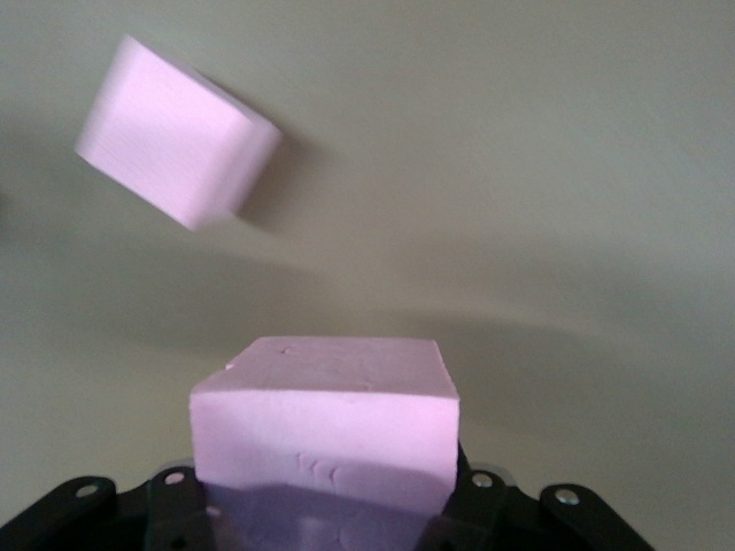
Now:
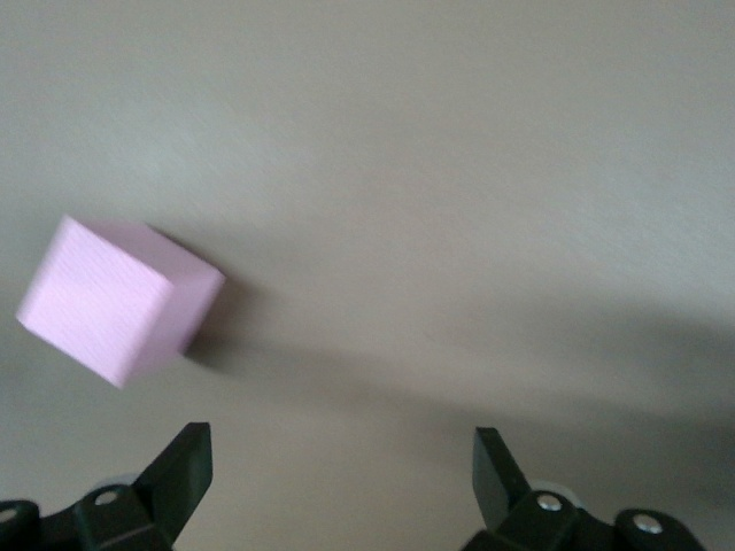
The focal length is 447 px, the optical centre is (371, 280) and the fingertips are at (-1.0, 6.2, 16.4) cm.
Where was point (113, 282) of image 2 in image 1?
[183, 116]
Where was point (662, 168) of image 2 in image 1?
out of view
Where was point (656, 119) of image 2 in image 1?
out of view
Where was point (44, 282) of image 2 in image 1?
[107, 114]
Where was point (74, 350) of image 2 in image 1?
[140, 188]
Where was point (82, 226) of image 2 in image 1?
[150, 52]
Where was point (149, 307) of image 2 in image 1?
[223, 144]
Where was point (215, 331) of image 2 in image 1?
[266, 193]
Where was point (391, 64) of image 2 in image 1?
out of view
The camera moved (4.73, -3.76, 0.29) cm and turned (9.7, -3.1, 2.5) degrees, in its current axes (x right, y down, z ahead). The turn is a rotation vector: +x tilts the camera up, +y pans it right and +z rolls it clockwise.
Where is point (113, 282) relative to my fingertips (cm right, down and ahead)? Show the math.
In image 1: (183, 116)
Lens distortion: small
With the camera's turn undone = (183, 116) rotated by (-9.7, 3.1, -2.5) degrees = (213, 207)
Disparity in x = 213 - 113 = 100 px
Pixels from centre = 213 - 371 = -158 px
Depth = (focal length * move right - pixels from centre * move ahead) / disparity = (447 * 4.73 - (-158) * 0.29) / 100 = (2114.31 - (-45.82)) / 100 = 2160.13 / 100 = 21.6 cm
Right of the camera = (x - centre x) * depth / focal length = (113 - 371) * 21.6 / 447 = -12.5 cm
Down from the camera = (y - centre y) * depth / focal length = (282 - 280) * 21.6 / 447 = 0.1 cm
From the fingertips = (right, down, depth) - fingertips = (-12.5, 0.1, 21.6) - (-1.0, 6.2, 16.4) = (-11.5, -6.1, 5.2) cm
Between the fingers? no
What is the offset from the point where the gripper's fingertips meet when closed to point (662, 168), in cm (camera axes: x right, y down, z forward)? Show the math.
In image 1: out of view, so can't triangulate
Depth: about 24.2 cm
Right of the camera: about 16.0 cm
Down from the camera: about -6.2 cm
From the fingertips = (right, down, depth) - fingertips = (16.0, -6.2, 24.2) - (-1.0, 6.2, 16.4) = (17.0, -12.4, 7.8) cm
Between the fingers? no
